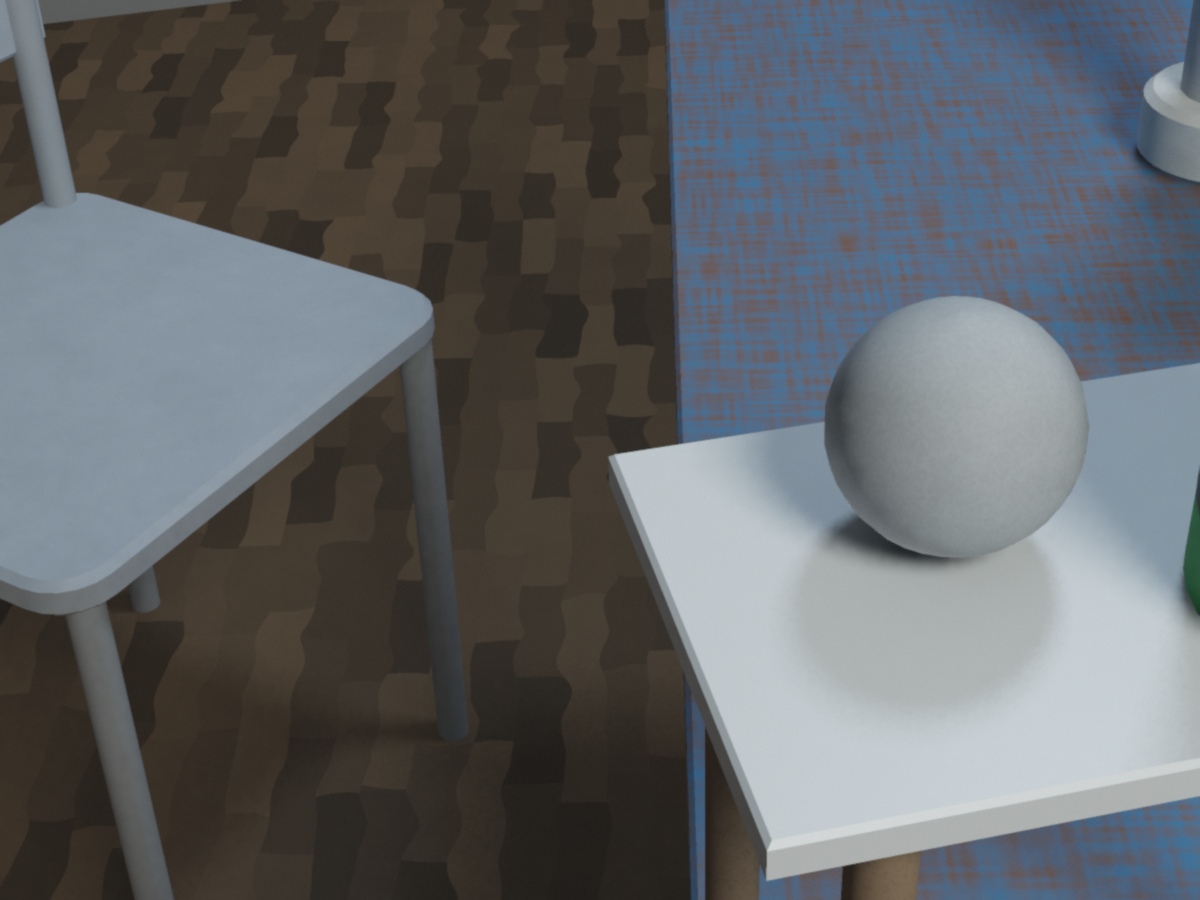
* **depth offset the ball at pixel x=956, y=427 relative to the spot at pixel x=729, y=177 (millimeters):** -659
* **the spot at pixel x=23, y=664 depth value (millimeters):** 1918
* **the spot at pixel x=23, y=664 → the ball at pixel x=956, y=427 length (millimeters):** 1746
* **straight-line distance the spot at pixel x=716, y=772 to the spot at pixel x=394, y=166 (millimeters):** 2450
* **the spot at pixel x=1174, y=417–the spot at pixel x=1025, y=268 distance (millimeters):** 531
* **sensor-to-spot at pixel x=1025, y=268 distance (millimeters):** 879
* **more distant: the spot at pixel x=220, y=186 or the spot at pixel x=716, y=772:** spot at pixel x=220, y=186
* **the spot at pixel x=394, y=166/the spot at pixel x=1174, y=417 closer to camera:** spot at pixel x=1174, y=417
